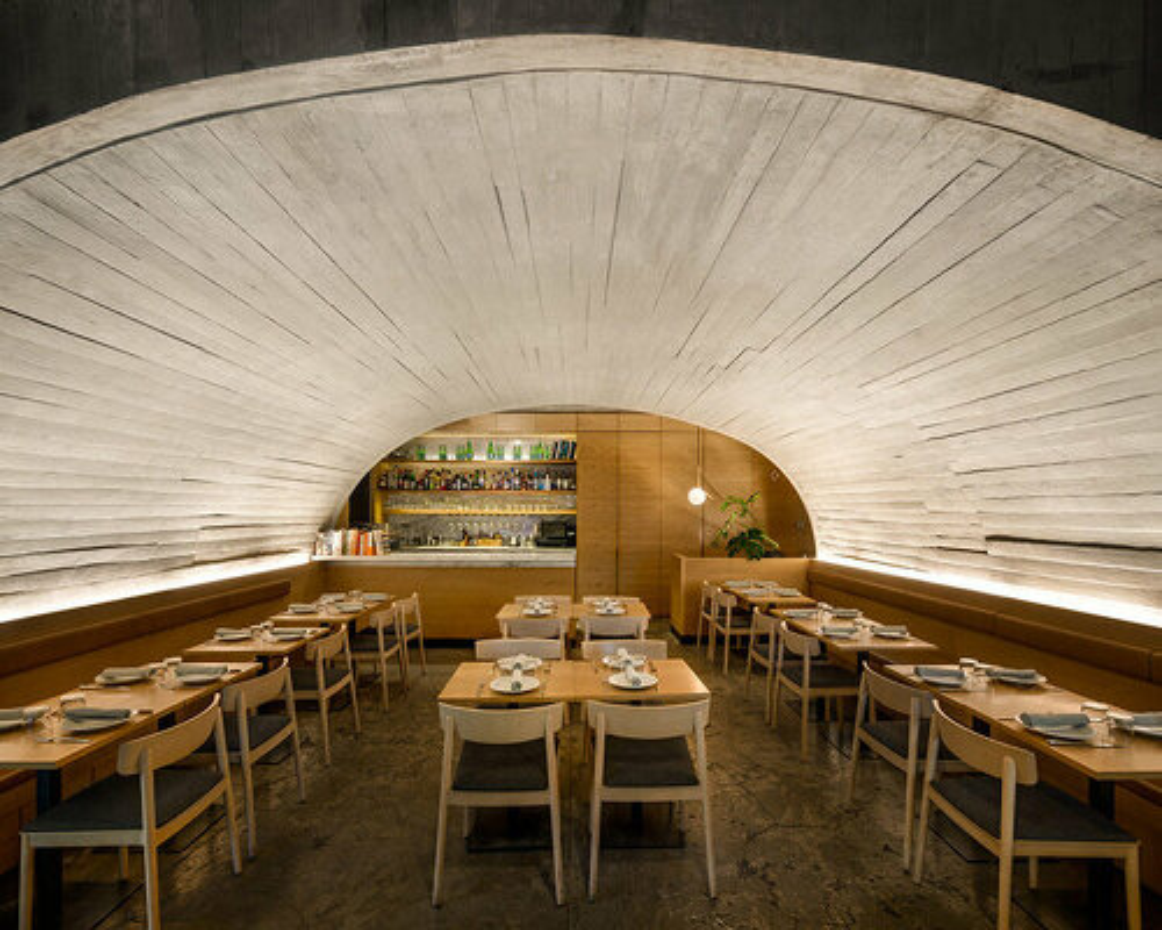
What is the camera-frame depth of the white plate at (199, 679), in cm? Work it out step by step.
Opposite edges: (178, 679), (222, 678)
Actual size parallel to the image plane ≈ 23.6 cm
Apparent size = √((222 - 178)² + (679 - 678)²) = 44 px
Focal length ≈ 630 px
Distance from the camera = focal length · actual size / apparent size = 630 · 23.6 / 44 = 337.9 cm
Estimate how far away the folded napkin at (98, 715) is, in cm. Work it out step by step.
Opposite edges: (63, 714), (132, 714)
Actual size parallel to the image plane ≈ 30.4 cm
Apparent size = 132 - 63 = 69 px
Distance from the camera = focal length · actual size / apparent size = 630 · 30.4 / 69 = 277.6 cm
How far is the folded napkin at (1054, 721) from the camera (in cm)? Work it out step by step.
Opposite edges: (1020, 720), (1089, 720)
Actual size parallel to the image plane ≈ 29.6 cm
Apparent size = 1089 - 1020 = 69 px
Distance from the camera = focal length · actual size / apparent size = 630 · 29.6 / 69 = 270.3 cm
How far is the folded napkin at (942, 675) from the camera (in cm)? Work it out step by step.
Opposite edges: (914, 674), (965, 676)
Actual size parallel to the image plane ≈ 27.4 cm
Apparent size = √((965 - 914)² + (676 - 674)²) = 51 px
Distance from the camera = focal length · actual size / apparent size = 630 · 27.4 / 51 = 338.5 cm
